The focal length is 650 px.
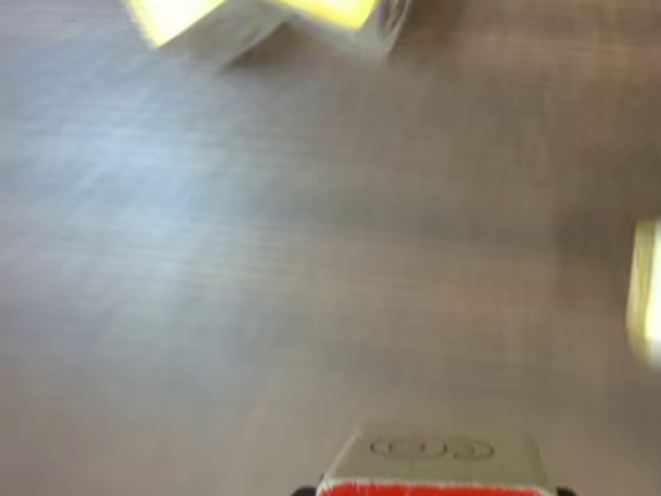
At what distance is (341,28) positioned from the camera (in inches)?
6.84

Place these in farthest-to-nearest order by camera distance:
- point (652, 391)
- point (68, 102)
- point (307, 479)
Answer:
point (68, 102) > point (307, 479) > point (652, 391)

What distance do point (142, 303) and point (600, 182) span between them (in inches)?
5.86

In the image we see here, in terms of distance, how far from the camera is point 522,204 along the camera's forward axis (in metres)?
0.186

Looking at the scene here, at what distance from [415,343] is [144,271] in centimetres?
9.1

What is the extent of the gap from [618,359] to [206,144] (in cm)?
14.3

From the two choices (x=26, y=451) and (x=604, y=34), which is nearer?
(x=604, y=34)

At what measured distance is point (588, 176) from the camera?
181 mm

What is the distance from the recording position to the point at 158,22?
7.33 inches

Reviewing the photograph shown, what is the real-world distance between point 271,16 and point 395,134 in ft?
0.160

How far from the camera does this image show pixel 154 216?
0.219m

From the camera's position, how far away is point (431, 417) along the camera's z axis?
0.195m

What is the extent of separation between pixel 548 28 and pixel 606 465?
130 millimetres

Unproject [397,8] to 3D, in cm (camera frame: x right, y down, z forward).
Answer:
(2.0, -6.8, 18.6)

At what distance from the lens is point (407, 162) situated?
19.6 centimetres

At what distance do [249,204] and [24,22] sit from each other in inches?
3.75

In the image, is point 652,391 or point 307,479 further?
point 307,479

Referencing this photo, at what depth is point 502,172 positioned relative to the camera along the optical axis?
0.188m

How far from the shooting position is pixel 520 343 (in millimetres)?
187

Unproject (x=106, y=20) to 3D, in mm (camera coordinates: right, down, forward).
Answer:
(-69, -71, 222)

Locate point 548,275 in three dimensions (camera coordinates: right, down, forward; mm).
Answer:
(65, 8, 184)

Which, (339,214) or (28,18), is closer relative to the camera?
(339,214)

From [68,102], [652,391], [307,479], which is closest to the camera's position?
[652,391]
